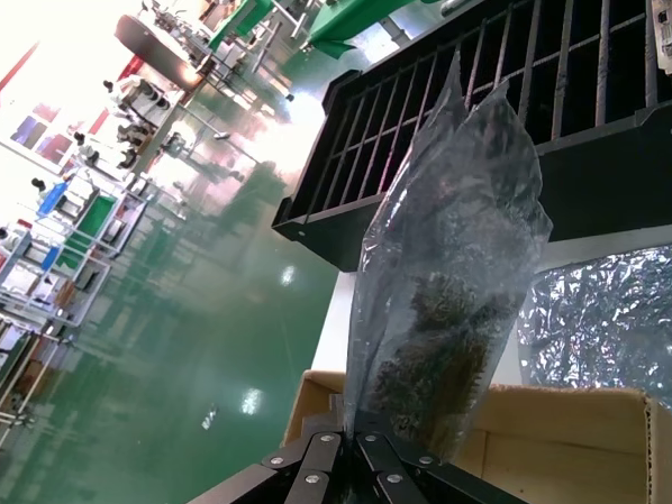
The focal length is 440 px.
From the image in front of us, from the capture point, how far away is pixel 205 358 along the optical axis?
2.92 metres

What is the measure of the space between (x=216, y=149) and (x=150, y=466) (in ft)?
12.12

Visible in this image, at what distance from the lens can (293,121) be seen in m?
3.98

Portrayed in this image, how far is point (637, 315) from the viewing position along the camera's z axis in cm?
39.3

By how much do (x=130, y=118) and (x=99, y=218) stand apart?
200.4 cm

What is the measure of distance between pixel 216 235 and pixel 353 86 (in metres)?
3.41

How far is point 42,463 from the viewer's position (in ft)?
13.50

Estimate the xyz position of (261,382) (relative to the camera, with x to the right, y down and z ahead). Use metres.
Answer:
(-0.395, 0.687, 2.325)

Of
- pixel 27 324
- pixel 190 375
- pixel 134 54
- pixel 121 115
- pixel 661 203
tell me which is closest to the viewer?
pixel 661 203

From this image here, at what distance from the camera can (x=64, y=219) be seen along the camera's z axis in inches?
221.45

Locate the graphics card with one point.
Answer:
(442, 360)

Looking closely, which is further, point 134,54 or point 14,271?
point 134,54

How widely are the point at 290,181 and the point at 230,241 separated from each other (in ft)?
2.39

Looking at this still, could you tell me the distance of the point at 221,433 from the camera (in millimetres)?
2344

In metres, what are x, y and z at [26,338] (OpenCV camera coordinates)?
(-3.719, 1.039, 5.171)

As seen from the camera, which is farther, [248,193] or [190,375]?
[248,193]

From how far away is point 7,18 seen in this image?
582.7 centimetres

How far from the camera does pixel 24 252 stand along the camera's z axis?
213.28 inches
